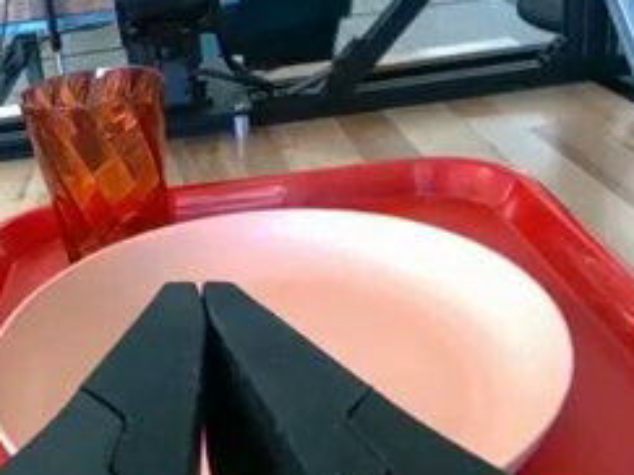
the surface at (x=345, y=267) distance to camera - 472 millimetres.
the surface at (x=317, y=181) distance to camera - 594 millimetres.
the surface at (x=520, y=43) distance to camera - 844 millimetres.
the surface at (x=387, y=56) distance to camera - 837 millimetres.
the surface at (x=116, y=434) distance to camera - 65 millimetres.
